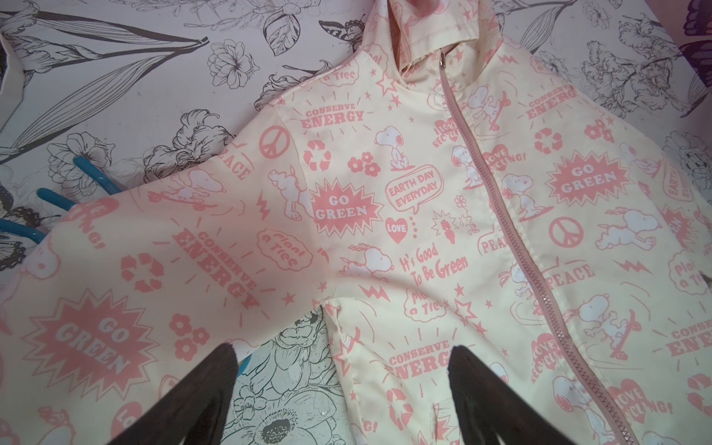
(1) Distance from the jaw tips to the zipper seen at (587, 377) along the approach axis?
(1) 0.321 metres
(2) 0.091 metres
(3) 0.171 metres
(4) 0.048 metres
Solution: (2)
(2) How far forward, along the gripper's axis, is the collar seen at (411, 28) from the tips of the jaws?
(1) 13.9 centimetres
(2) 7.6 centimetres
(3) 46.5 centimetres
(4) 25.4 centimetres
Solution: (4)
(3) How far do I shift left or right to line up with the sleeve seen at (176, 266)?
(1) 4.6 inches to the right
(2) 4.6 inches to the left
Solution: (2)
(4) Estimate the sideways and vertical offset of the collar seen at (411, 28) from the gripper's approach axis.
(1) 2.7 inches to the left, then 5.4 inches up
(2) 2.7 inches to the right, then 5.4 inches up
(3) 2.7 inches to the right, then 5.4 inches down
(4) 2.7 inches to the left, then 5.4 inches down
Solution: (2)
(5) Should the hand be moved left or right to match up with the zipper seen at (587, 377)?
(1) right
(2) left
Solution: (1)
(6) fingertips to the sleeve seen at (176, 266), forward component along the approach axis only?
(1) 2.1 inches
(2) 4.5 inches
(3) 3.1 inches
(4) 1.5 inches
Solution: (3)
